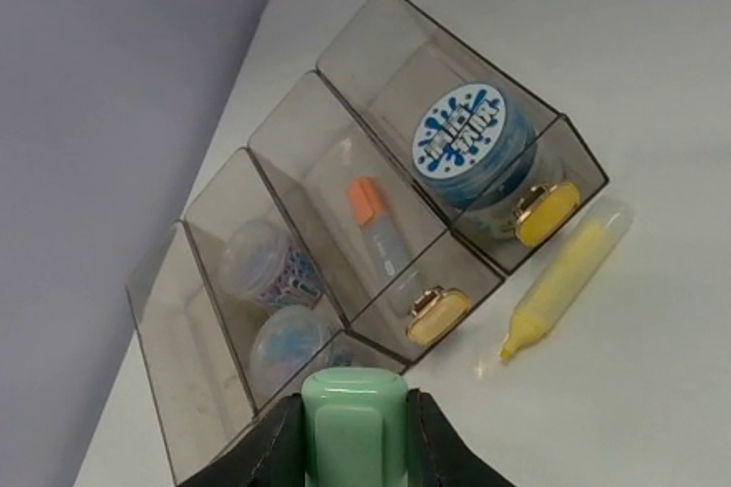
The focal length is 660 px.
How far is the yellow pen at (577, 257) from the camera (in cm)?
35.5
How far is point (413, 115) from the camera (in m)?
0.487
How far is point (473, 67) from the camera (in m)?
0.443
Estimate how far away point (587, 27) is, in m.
0.414
